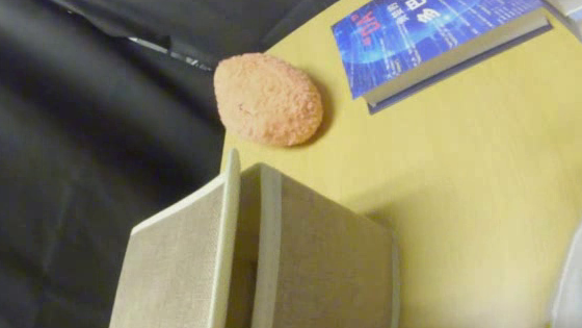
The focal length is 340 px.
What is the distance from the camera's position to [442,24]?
0.303 m

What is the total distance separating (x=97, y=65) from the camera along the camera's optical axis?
58.6 cm

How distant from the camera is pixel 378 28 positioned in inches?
14.69

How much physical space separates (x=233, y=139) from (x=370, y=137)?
0.294 metres

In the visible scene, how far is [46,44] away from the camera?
52.0 centimetres

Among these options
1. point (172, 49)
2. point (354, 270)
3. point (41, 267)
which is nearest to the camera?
point (354, 270)

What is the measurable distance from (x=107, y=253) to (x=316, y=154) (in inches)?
16.27

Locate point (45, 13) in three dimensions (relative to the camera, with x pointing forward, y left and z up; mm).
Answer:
(514, 475, 396)

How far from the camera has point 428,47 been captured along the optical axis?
30.8cm

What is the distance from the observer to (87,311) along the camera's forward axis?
0.456 m

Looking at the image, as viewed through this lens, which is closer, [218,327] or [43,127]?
[218,327]

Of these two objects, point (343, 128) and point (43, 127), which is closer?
point (343, 128)

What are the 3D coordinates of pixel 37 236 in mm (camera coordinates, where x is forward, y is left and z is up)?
(437, 413, -130)

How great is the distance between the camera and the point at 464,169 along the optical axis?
27.2 cm

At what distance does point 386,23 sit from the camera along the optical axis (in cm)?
36.6

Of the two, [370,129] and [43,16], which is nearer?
[370,129]

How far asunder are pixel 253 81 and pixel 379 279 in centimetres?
29.4

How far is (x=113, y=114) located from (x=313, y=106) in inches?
16.91

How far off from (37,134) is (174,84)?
318 mm

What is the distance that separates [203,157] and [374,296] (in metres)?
0.551

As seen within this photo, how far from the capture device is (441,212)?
10.71 inches

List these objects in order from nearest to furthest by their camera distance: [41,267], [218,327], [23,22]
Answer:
[218,327]
[41,267]
[23,22]

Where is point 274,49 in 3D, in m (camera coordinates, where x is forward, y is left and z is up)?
(0.618, 0.019, 0.249)
